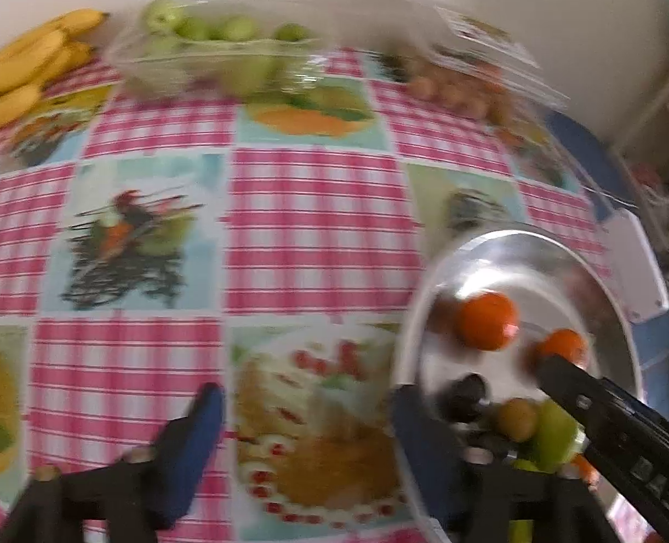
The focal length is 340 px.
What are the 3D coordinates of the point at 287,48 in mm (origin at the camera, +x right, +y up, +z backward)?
(-31, 170, -213)

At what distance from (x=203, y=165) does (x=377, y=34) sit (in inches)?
10.97

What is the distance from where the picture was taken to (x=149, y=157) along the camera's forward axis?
206mm

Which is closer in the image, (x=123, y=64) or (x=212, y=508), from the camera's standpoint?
(x=212, y=508)

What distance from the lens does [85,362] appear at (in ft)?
0.466

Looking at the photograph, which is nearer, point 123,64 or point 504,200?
point 123,64

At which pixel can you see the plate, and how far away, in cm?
(507,260), 21.4 cm

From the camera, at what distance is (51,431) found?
0.119 meters

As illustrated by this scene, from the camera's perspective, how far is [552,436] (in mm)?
151

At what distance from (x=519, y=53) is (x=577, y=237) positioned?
198 mm

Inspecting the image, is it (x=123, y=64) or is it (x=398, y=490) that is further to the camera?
(x=123, y=64)

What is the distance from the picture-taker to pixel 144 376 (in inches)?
5.83

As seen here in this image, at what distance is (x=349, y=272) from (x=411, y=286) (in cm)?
4.0

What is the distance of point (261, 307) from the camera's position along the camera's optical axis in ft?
0.586

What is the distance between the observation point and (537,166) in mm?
301

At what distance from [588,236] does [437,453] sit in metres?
0.324

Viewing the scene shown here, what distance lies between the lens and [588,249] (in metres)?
0.271

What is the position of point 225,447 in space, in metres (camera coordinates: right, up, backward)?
(-0.053, -0.087, -0.144)
